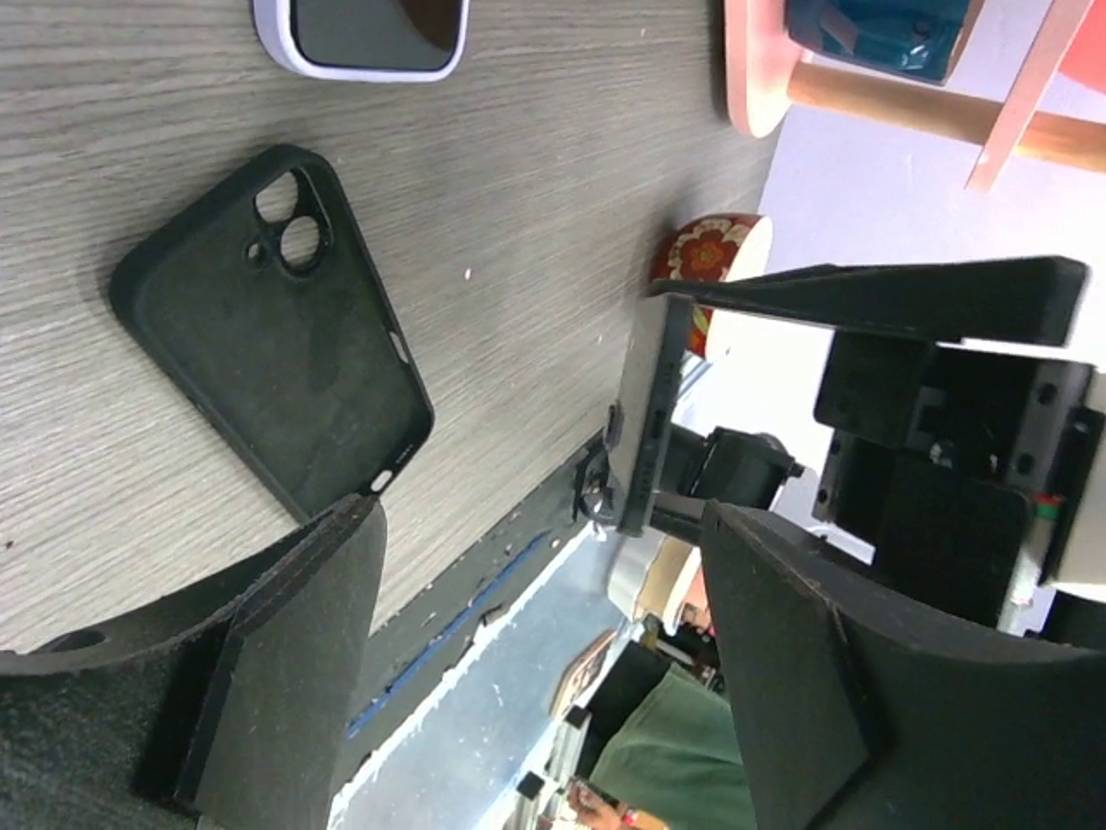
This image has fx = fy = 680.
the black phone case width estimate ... 7.7 cm
